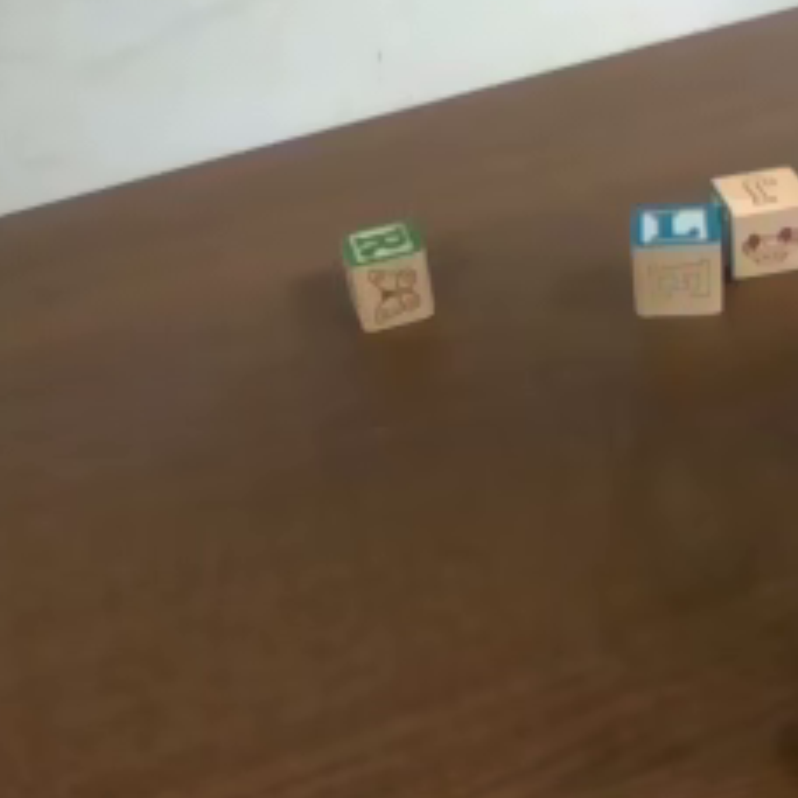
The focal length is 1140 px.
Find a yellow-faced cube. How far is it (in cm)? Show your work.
Pixel: (383, 253)
Endpoints: (378, 225), (398, 325)
Span in the image = sqrt((398 - 378)^2 + (325 - 225)^2) = 102 px
Physical span: about 4.0 cm
Distance = focal length * physical span / span in the image = 1140 * 4.0 / 102 = 44.7 cm
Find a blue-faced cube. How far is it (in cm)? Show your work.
Pixel: (677, 232)
Endpoints: (674, 208), (680, 313)
Span in the image = sqrt((680 - 674)^2 + (313 - 208)^2) = 105 px
Physical span: about 3.9 cm
Distance = focal length * physical span / span in the image = 1140 * 3.9 / 105 = 42.3 cm
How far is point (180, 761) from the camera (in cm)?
29.6
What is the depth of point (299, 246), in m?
0.528
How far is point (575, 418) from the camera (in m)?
0.383
